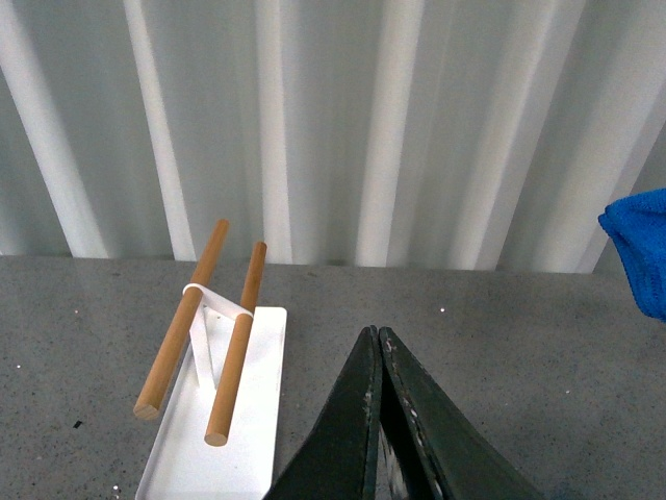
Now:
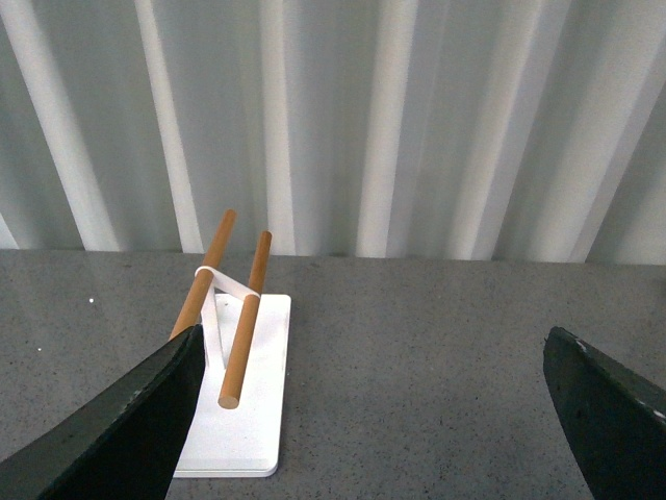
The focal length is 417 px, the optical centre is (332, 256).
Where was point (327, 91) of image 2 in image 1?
[326, 93]
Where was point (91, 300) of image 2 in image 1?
[76, 312]
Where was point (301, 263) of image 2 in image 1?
[298, 272]
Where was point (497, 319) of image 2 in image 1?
[503, 334]
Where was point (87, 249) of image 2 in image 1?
[75, 256]
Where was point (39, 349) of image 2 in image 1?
[18, 366]
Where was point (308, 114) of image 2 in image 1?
[306, 117]
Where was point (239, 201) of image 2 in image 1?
[234, 207]
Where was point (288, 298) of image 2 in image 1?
[284, 311]
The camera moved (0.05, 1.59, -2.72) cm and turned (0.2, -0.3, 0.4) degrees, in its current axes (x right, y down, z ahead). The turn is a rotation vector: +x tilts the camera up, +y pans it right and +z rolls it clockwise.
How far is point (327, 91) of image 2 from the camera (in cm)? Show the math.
In image 1: (326, 93)
Lens distortion: small
Corrected for the turn = (326, 93) rotated by (-0.2, 0.3, -0.4) degrees = (327, 95)
Parallax in y = 95 - 91 = 4 px, too small to triangulate
Estimated depth: about 55.4 cm
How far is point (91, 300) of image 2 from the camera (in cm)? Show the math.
In image 1: (76, 312)
Lens distortion: small
Corrected for the turn = (76, 312) rotated by (-0.2, 0.3, -0.4) degrees = (79, 315)
Parallax in y = 315 - 300 = 15 px
Pixels from centre = 315 - 256 = 59 px
Depth = (focal length * move down - pixels from centre * move ahead) / parallax = (417 * 1.59 - 59 * (-2.72)) / 15 = (663.03 - (-160.48)) / 15 = 823.51 / 15 = 54.9 cm
